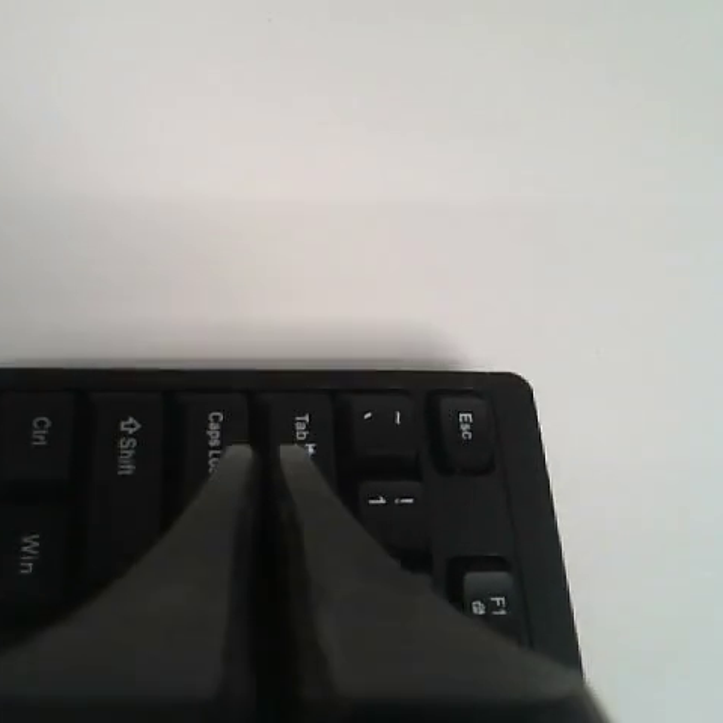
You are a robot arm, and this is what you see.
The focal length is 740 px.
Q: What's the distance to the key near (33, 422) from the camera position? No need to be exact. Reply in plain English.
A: It's about 16 centimeters away.
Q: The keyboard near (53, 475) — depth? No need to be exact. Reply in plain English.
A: Somewhere near 16 centimeters.
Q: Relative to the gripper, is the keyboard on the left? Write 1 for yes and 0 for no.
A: 1
